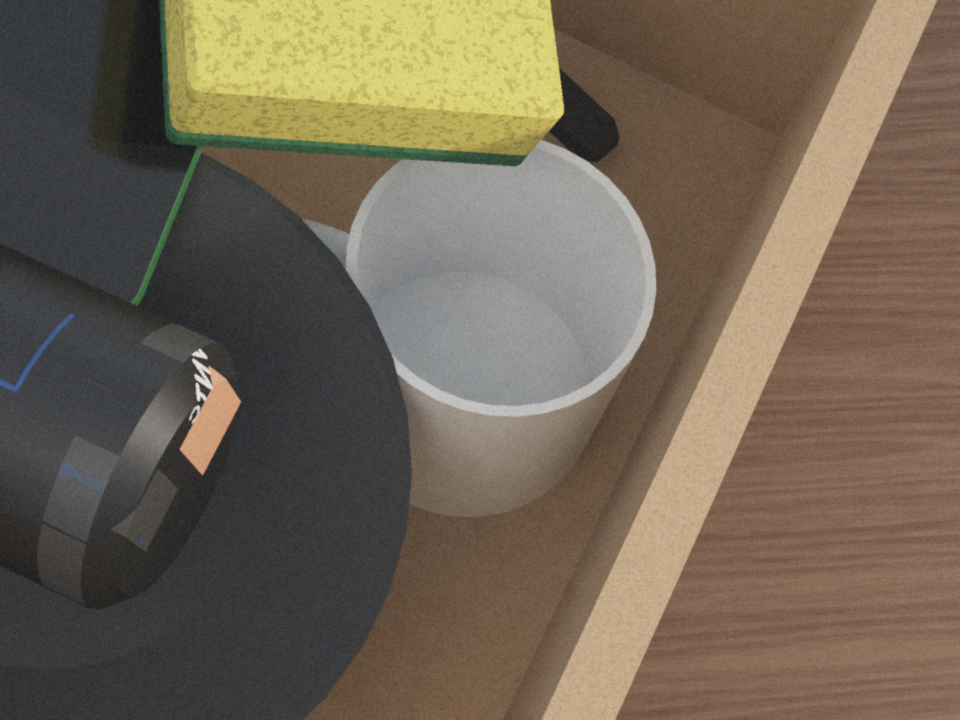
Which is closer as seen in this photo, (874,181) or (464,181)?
(464,181)

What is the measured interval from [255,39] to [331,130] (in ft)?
0.105

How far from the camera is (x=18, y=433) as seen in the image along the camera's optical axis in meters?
0.356

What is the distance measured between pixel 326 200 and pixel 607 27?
118 mm

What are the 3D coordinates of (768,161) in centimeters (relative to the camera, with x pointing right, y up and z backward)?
(10.2, 7.0, -61.0)

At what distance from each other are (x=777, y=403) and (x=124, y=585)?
273mm

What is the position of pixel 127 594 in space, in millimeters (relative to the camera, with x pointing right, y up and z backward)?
(-78, -52, -378)

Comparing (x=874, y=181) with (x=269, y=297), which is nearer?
(x=269, y=297)

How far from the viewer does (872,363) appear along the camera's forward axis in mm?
588

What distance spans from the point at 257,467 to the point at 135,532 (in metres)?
0.102

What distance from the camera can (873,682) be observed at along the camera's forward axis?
0.545 metres

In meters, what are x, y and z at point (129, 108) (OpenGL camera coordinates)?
(-0.092, 0.066, -0.450)

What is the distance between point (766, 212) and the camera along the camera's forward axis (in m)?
0.459

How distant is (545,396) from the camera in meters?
0.560

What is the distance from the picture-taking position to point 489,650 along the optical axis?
53.0 cm

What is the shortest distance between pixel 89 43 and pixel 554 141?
0.661 feet

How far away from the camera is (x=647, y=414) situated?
22.31 inches

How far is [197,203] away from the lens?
466 mm

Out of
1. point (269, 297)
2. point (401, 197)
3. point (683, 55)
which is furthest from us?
point (683, 55)

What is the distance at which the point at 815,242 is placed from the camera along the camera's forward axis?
1.334 ft

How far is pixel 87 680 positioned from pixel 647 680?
0.182 metres

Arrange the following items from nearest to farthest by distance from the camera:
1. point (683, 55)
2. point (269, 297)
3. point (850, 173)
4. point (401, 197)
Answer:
point (850, 173), point (269, 297), point (401, 197), point (683, 55)
